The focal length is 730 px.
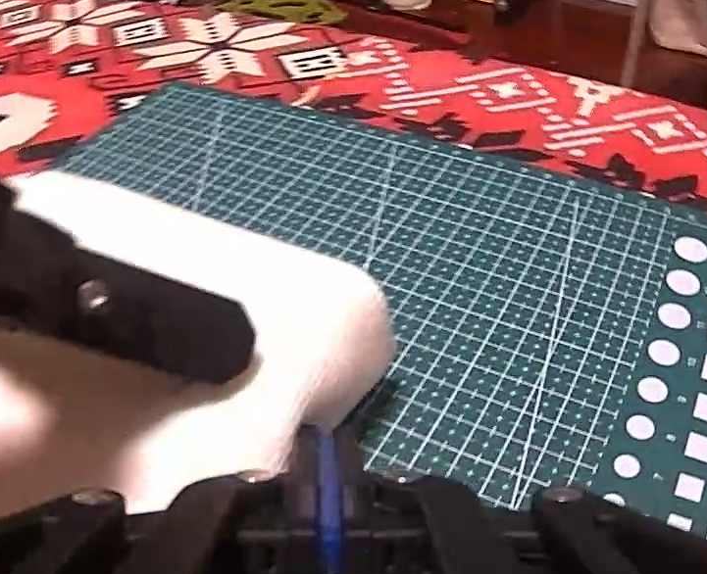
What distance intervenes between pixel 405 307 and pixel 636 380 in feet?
0.259

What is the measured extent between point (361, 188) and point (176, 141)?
0.314 ft

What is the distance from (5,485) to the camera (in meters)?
0.139

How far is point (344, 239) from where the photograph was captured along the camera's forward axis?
0.268 metres

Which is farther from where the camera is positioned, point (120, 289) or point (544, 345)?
point (544, 345)

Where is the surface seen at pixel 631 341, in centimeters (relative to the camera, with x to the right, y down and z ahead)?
(8.9, 1.8, 22.2)

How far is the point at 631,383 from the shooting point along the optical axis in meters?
0.209

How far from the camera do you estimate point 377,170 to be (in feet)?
0.987

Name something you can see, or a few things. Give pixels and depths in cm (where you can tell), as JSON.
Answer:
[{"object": "towel", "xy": [182, 261]}, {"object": "cutting mat", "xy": [517, 290], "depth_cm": 24.3}]

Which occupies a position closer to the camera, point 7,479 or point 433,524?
point 433,524

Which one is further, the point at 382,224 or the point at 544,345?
the point at 382,224

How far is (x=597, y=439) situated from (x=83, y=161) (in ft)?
0.822

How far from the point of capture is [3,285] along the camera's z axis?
103 millimetres

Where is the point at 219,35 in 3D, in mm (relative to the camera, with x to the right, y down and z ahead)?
(-81, -154, 422)

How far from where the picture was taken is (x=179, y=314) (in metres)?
0.144

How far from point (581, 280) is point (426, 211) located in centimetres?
6.7

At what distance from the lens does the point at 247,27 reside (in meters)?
0.428

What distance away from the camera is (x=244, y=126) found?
0.331 metres
